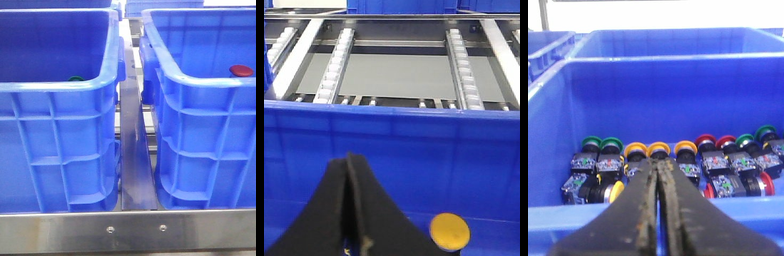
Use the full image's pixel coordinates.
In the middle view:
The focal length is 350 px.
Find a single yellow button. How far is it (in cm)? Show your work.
Location: (450, 232)
Edge pixels: (429, 232), (470, 232)
Size in pixels = 470 - 429 = 41 px
Physical size ~ 3.9 cm
Distance from the camera = focal length * physical size / size in pixels = 350 * 3.9 / 41 = 33.3 cm
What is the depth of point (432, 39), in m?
1.035
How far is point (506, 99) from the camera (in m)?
0.702
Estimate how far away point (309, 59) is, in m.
0.888
